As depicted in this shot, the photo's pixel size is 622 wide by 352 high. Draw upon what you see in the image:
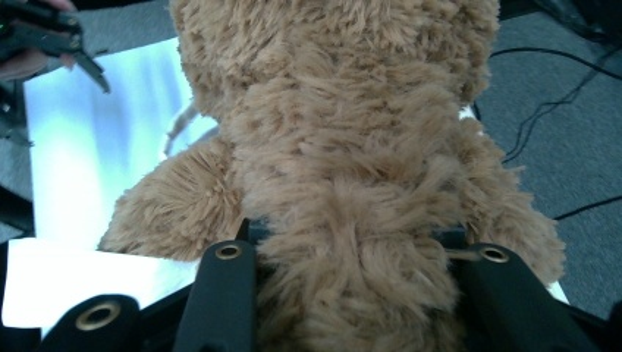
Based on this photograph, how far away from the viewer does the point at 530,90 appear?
116.0cm

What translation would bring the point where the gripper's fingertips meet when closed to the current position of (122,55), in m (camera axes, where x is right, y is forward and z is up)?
(-0.286, 0.353, 0.184)

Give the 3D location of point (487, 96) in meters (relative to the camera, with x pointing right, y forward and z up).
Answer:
(0.646, 1.157, 0.291)

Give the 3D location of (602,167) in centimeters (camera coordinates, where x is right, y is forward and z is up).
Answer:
(98.2, 106.7, 2.7)

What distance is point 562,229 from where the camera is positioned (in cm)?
101.6

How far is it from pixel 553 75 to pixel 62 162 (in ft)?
4.877

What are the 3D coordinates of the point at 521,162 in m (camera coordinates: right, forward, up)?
(0.721, 1.085, 0.047)

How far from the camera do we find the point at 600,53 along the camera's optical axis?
1192 millimetres

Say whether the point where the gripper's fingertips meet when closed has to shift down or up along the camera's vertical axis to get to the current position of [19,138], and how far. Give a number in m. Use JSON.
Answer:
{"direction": "up", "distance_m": 0.043}

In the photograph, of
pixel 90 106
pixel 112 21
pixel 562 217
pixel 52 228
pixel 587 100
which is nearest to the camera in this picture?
pixel 52 228

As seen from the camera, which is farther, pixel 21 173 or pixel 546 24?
pixel 546 24

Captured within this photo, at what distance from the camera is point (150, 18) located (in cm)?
127.5

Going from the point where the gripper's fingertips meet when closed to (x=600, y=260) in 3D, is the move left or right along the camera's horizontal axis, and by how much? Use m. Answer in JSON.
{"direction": "right", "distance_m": 0.892}

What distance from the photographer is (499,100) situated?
1.152 metres

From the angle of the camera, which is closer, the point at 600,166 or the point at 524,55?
the point at 600,166

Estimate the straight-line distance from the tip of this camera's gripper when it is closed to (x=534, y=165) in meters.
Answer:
1.228

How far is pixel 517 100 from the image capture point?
45.28 inches

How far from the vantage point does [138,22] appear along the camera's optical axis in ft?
4.176

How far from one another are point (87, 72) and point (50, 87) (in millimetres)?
201

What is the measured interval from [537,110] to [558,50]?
0.925 ft

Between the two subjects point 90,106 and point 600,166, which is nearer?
point 90,106

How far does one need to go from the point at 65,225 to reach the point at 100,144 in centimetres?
11.2

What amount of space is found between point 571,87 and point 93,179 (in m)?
1.482

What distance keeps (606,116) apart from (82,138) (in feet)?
5.021

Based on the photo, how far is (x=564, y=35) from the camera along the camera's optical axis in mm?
1219

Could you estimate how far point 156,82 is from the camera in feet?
1.493

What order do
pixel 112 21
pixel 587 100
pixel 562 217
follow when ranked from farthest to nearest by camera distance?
pixel 112 21 → pixel 587 100 → pixel 562 217
